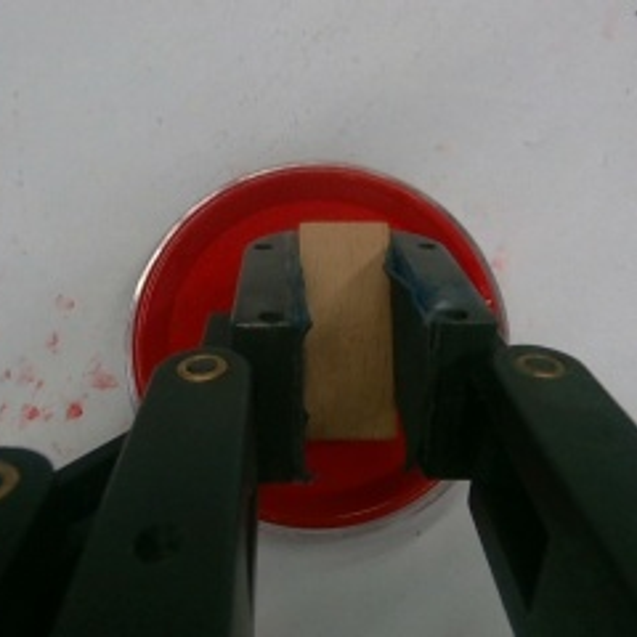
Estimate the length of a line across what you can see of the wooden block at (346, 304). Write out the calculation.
Physical span ~ 3.8 cm
Edge pixels: (344, 223), (351, 440)
Span in the image = sqrt((351 - 344)**2 + (440 - 223)**2) = 217 px
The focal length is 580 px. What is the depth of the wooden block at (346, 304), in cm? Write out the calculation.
Distance = focal length * physical span / span in the image = 580 * 3.8 / 217 = 10.2 cm
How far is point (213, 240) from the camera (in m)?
0.125
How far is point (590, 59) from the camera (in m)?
0.144
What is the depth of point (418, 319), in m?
0.084
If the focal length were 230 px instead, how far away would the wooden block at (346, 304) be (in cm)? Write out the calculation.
Distance = focal length * physical span / span in the image = 230 * 3.8 / 217 = 4.0 cm
